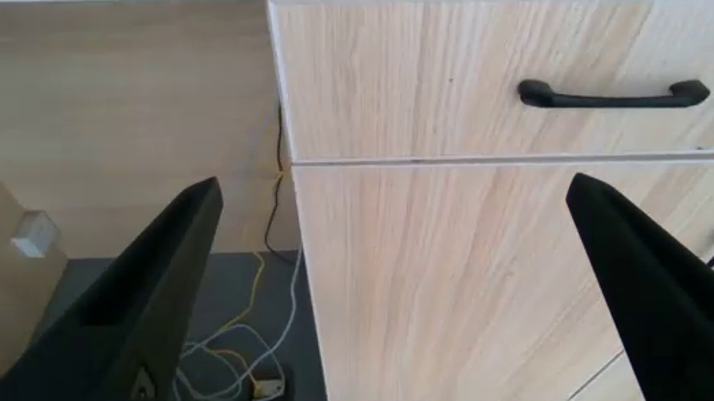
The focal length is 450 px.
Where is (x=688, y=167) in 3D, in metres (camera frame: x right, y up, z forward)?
(0.313, 0.031, 0.410)

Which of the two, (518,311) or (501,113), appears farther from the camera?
(518,311)

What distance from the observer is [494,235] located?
1.539 feet

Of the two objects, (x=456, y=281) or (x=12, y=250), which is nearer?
(x=456, y=281)

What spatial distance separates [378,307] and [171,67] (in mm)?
587

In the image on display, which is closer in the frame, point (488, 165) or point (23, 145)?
point (488, 165)

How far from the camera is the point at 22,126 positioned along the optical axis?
35.83 inches

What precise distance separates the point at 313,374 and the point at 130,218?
0.61 meters

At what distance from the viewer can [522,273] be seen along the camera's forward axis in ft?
1.72

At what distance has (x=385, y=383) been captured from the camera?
0.76m

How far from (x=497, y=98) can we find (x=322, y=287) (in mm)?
296

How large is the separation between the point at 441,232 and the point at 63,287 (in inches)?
45.77

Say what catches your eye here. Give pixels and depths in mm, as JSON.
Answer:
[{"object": "drawers", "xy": [545, 86], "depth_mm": 318}]

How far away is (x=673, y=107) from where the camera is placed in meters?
0.33

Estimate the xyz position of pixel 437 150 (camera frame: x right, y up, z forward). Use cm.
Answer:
(6.8, 4.2, 37.1)

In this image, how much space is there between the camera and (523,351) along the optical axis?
68.8 cm

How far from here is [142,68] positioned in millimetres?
820

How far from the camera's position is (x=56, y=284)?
1204mm
